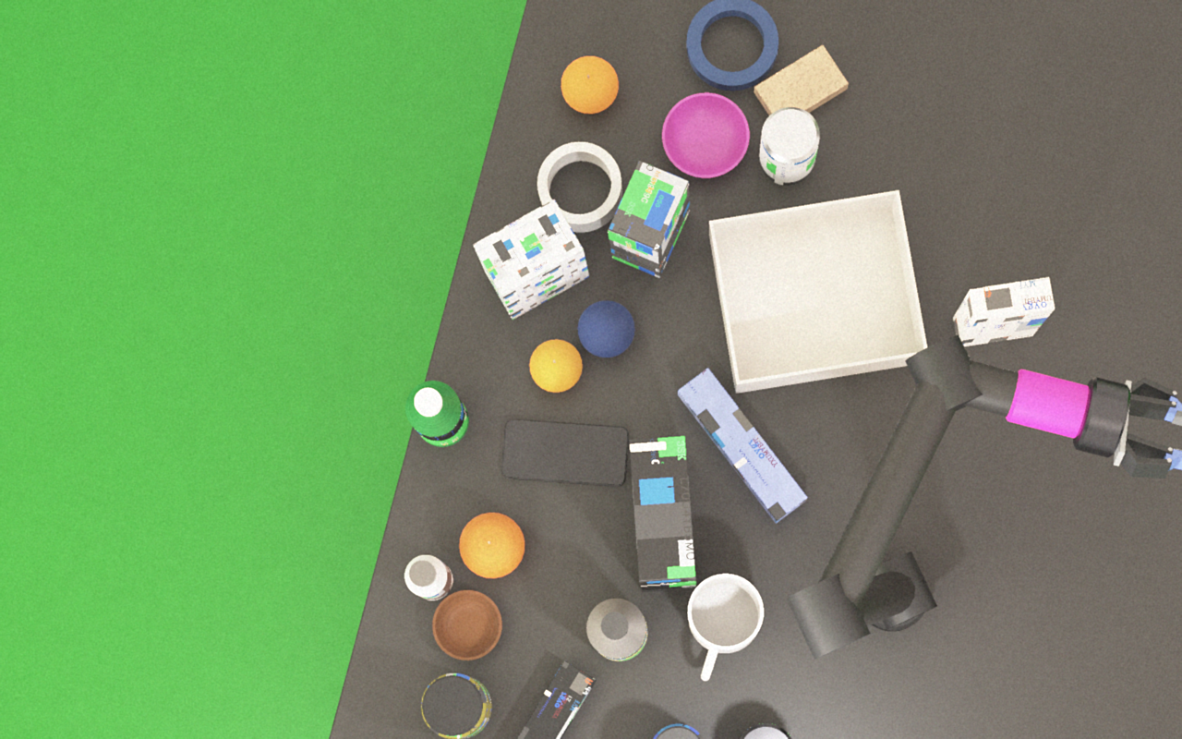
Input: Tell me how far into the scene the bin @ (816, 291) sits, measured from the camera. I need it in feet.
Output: ~9.6 feet
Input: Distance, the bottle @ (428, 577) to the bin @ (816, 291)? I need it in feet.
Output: ~1.9 feet
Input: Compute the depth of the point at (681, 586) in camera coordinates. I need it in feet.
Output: ~9.2 feet
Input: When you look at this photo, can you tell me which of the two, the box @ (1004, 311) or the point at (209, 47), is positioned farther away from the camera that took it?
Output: The point at (209, 47)
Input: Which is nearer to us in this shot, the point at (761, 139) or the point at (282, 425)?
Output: The point at (761, 139)
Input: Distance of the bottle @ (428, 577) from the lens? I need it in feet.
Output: ~9.1 feet
